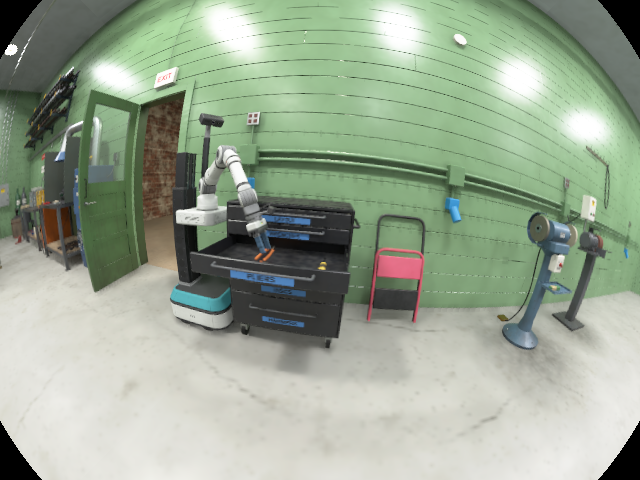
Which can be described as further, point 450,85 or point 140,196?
point 140,196

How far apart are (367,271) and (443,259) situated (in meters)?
0.721

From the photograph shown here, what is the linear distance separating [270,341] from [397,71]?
2365 millimetres

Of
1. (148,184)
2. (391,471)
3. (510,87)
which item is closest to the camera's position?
(391,471)

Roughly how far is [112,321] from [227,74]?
2388mm

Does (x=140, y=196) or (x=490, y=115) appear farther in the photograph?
(x=140, y=196)

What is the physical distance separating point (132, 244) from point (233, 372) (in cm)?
207.7

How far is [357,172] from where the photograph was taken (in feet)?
5.568

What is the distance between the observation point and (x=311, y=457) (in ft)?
1.998

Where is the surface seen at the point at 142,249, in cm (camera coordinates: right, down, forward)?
(-226.9, 12.1, 219.6)

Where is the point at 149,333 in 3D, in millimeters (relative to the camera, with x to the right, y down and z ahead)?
(-1229, 674, 1163)

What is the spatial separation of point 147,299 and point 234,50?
2.508 metres

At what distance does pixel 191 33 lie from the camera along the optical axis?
1.417 meters

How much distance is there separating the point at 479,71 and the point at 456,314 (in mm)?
2421

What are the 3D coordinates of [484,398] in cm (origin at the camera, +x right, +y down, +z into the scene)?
(97.8, 94.2, 81.3)

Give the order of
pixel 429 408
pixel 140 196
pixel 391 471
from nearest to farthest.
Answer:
pixel 391 471 → pixel 429 408 → pixel 140 196

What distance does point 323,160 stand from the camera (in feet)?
5.450

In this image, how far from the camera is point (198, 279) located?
1.545 m

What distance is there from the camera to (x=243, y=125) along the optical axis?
167.6 cm

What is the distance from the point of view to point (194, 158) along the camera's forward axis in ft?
4.330

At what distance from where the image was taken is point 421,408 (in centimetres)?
85.2

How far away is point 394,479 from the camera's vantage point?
478 millimetres

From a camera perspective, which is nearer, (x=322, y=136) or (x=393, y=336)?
(x=393, y=336)
